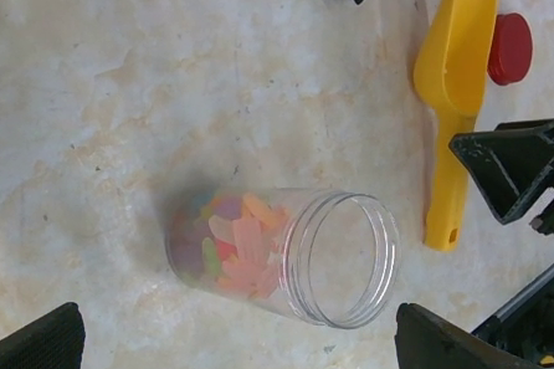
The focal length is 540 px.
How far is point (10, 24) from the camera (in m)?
0.26
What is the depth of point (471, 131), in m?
0.42
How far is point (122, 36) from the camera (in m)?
0.29
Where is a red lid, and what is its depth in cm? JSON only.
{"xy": [511, 44], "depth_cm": 49.0}
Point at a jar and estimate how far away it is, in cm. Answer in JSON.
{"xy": [287, 249], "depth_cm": 23.2}
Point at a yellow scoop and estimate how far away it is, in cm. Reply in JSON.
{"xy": [456, 49], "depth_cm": 41.8}
